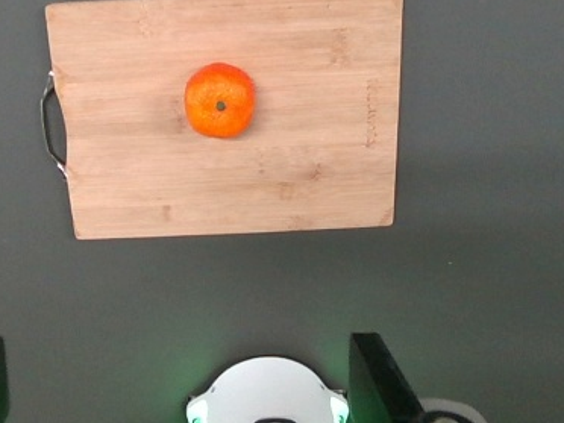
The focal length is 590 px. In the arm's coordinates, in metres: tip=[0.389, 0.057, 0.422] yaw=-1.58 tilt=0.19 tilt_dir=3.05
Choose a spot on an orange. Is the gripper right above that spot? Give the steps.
Orange: at (220, 91)
Spot straight below the gripper: (210, 110)
Gap right in the image ≈ 0.009 m
Gap up in the image ≈ 0.016 m
Image right, in the arm's axes = (cos(yaw), sin(yaw)) = (cos(-1.58), sin(-1.58)) = (-0.009, -1.000)
Image up, in the arm's axes = (-sin(yaw), cos(yaw)) = (1.000, -0.009)
Move = gap right × image right + gap up × image up = 0.009 × (-0.009, -1.000) + 0.016 × (1.000, -0.009) = (0.016, -0.009) m
New position = tip + move = (0.389, 0.057) + (0.016, -0.009) = (0.405, 0.048) m
Length of the move = √(0.016² + (-0.009)²) = 0.018 m
Lined up (within 0.02 m)? 0.018 < 0.02, so yes
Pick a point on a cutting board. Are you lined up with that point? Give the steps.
Cutting board: at (314, 159)
Spot straight below the gripper: (210, 110)
Gap right in the image ≈ 0.100 m
Gap up in the image ≈ -0.064 m
Image right, in the arm's axes = (cos(yaw), sin(yaw)) = (cos(-1.58), sin(-1.58)) = (-0.009, -1.000)
Image up, in the arm's axes = (-sin(yaw), cos(yaw)) = (1.000, -0.009)
Move = gap right × image right + gap up × image up = 0.100 × (-0.009, -1.000) + (-0.064) × (1.000, -0.009) = (-0.065, -0.099) m
New position = tip + move = (0.389, 0.057) + (-0.065, -0.099) = (0.324, -0.042) m
Length of the move = √((-0.065)² + (-0.099)²) = 0.118 m
Lined up (within 0.02 m)? 0.118 ≥ 0.02, so no
